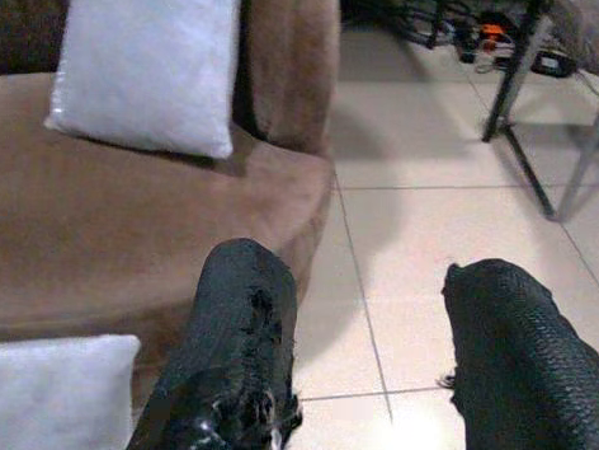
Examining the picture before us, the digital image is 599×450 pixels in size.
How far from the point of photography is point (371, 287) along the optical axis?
3.561 ft

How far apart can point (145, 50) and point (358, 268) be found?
2.110 feet

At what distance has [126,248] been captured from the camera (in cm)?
62.5

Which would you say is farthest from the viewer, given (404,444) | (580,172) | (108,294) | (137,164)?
(580,172)

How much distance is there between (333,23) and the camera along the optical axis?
2.295 ft

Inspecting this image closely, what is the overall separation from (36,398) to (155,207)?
0.823 ft

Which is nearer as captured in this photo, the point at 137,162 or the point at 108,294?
the point at 108,294

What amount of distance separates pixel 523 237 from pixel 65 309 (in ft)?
3.361

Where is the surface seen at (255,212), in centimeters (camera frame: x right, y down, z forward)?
(-5.9, -1.6, 70.0)

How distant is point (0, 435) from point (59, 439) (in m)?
0.055

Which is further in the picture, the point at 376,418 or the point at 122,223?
the point at 376,418

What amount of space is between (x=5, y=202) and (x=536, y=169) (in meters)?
1.287

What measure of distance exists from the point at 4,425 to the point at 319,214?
453mm

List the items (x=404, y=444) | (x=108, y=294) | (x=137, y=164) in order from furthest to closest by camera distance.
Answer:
1. (x=404, y=444)
2. (x=137, y=164)
3. (x=108, y=294)

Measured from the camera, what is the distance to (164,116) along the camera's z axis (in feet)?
2.219

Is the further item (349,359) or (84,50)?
(349,359)

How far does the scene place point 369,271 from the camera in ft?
3.664

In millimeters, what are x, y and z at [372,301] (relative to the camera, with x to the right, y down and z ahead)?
(152, 159, 1058)

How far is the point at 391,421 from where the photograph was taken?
0.881 meters

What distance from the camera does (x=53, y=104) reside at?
72.6cm

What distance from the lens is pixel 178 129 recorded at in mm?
680

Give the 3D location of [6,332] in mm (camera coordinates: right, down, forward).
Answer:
(-323, 119, 587)

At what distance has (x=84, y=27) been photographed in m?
0.686
